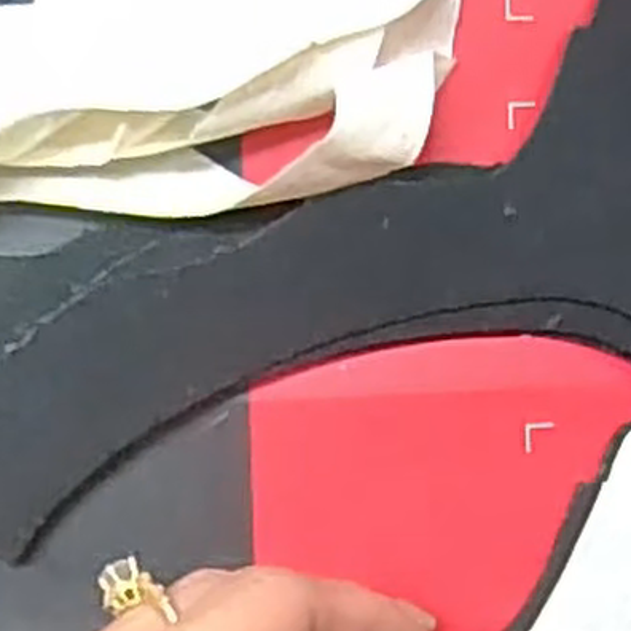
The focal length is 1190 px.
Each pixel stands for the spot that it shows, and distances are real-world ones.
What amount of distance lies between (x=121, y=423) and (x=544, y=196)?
0.328 feet

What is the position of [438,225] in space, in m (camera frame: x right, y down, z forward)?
(0.026, -0.019, 0.251)

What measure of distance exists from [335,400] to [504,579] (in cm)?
5.3

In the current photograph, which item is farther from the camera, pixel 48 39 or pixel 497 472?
pixel 497 472

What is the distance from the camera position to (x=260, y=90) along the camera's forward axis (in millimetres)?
240

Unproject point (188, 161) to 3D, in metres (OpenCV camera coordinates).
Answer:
(-0.027, -0.033, 0.256)

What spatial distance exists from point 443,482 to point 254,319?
0.055 m

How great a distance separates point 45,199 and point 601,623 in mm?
147

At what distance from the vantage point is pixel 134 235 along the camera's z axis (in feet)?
0.830

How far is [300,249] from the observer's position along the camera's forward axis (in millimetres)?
248

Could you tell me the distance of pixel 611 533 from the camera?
0.254m

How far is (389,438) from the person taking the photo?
257 mm

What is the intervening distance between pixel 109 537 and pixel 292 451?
0.137ft

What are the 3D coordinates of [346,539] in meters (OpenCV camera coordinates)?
(0.007, 0.048, 0.255)

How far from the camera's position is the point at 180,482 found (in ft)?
0.835

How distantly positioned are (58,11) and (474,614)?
0.491 ft

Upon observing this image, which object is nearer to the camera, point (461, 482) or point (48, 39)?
point (48, 39)

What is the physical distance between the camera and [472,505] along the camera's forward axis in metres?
0.257

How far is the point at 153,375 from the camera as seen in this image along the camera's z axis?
0.246 meters

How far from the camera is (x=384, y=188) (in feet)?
0.818
